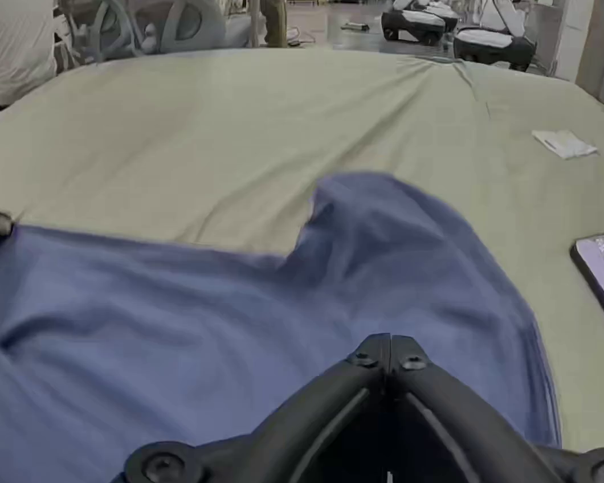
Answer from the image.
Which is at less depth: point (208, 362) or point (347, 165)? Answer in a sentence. Looking at point (208, 362) and point (347, 165), the camera sits closer to point (208, 362).
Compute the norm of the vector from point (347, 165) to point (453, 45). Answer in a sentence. The direct distance between point (347, 165) and point (453, 45) works out to 270.4 centimeters.
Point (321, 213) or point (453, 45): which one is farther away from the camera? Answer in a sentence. Comparing point (321, 213) with point (453, 45), the object at greater depth is point (453, 45).
